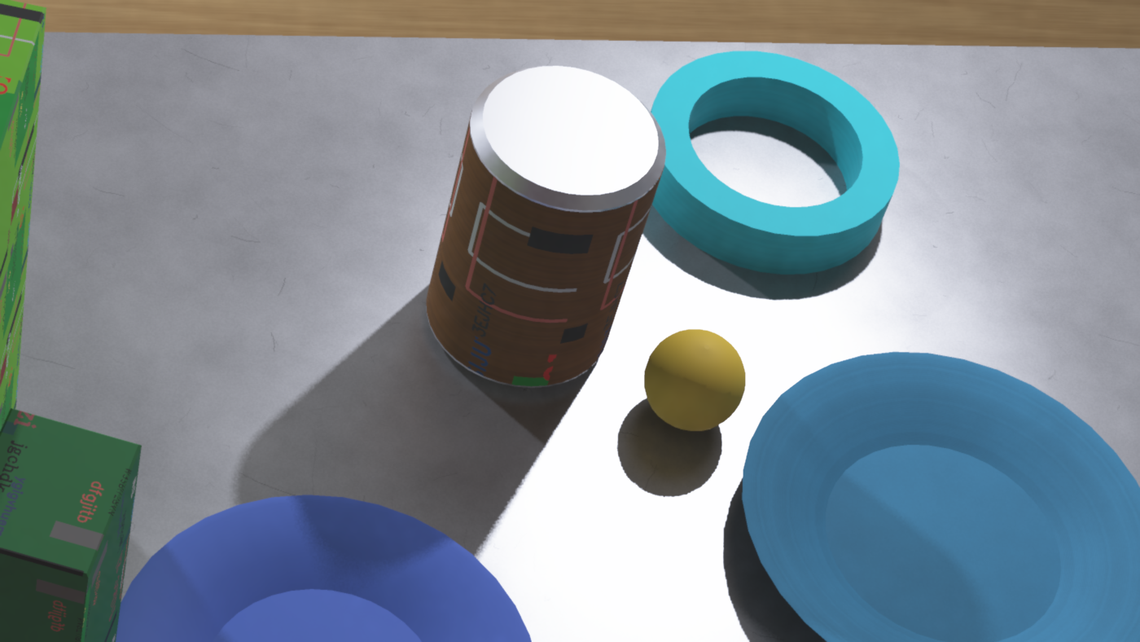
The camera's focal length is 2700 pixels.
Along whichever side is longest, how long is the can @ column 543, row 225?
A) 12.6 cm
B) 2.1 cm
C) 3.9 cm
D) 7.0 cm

A

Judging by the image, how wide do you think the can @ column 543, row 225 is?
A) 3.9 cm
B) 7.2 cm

B

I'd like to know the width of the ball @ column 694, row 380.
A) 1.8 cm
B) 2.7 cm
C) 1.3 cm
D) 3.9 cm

D

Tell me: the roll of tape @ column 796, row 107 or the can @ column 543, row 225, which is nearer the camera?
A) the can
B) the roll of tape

A

